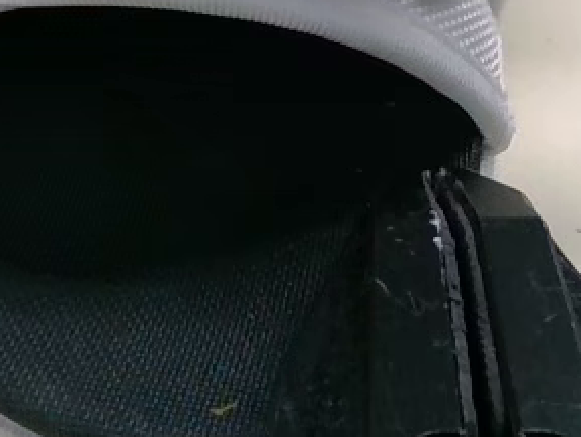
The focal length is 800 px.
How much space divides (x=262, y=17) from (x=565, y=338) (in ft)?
0.144

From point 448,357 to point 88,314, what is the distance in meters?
0.054

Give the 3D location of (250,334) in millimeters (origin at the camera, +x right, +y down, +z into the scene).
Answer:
(-5, 14, 99)

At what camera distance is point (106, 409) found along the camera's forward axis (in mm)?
96

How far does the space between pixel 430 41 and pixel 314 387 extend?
45 millimetres

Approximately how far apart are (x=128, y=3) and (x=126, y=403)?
0.046 m

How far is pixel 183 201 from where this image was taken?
111mm

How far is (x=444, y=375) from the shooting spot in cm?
6.1

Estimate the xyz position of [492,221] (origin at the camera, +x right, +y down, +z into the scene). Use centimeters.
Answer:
(1.9, 0.0, 7.3)

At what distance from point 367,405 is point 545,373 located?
1.3 cm

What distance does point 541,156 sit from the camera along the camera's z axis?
0.122 metres

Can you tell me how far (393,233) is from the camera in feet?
0.245

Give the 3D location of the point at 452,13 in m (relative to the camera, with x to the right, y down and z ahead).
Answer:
(0.021, -0.026, 0.100)

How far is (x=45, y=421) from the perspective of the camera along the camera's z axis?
9.7 centimetres

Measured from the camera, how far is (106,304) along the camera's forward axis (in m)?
0.103

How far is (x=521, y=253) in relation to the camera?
69mm

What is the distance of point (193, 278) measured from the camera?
0.342ft
